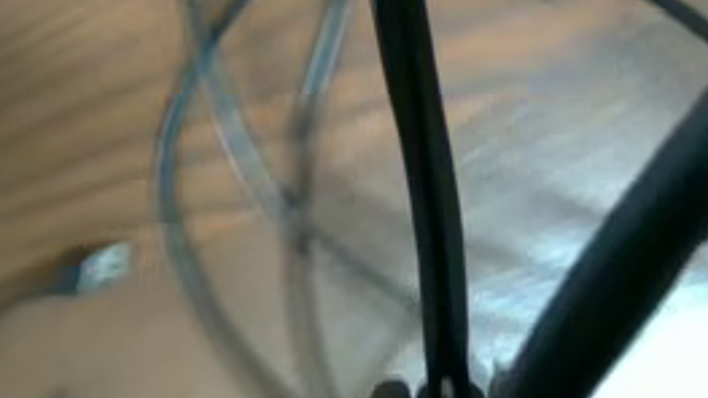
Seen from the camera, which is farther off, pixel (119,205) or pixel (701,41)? Pixel (119,205)
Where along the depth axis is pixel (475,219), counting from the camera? About 11.1 inches
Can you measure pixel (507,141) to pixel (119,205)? About 5.7 inches
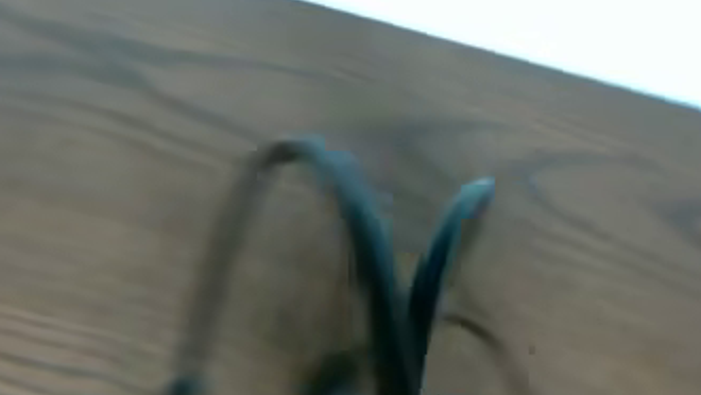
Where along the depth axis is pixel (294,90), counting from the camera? About 18.5 inches
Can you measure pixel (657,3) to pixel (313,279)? About 11.1 inches
